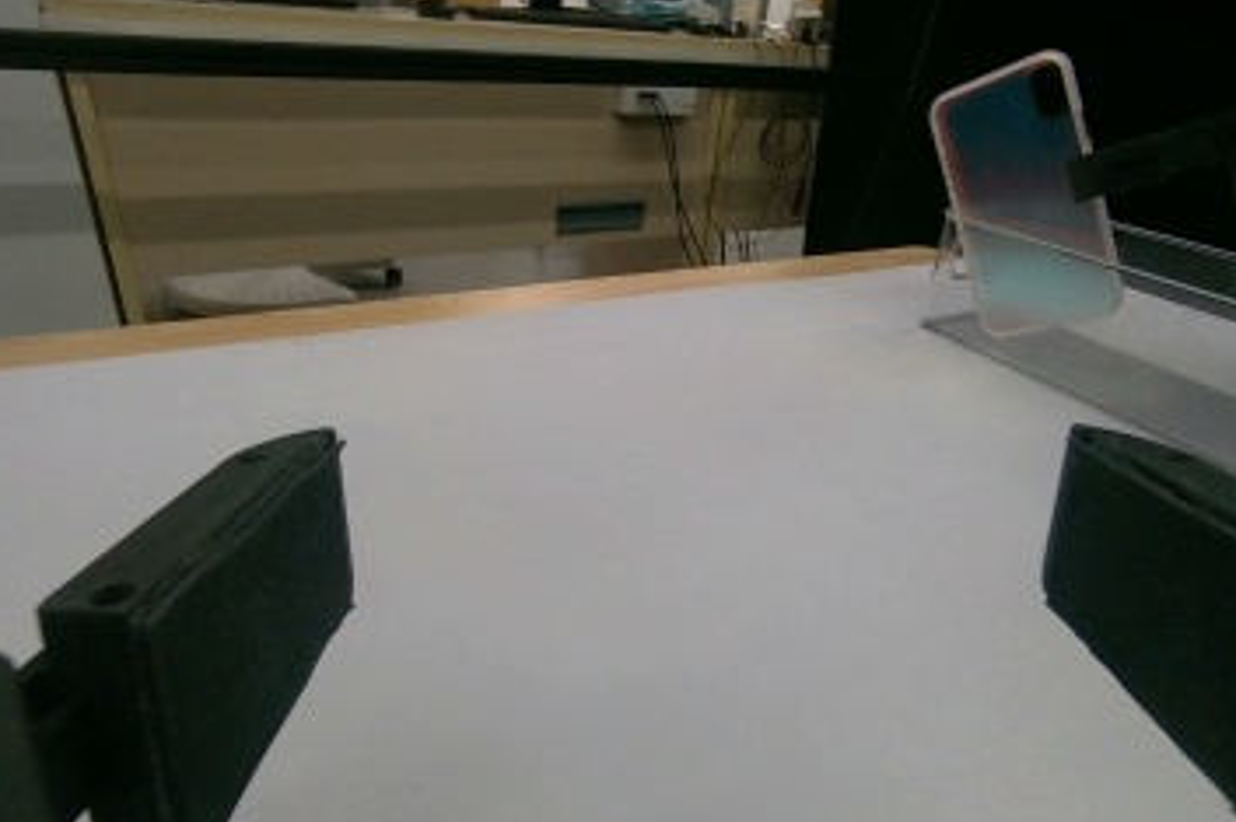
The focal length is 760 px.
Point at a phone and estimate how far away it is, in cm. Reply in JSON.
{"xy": [1006, 117], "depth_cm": 41.9}
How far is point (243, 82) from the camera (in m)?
1.19
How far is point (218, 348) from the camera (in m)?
0.38
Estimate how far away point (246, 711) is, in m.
0.07
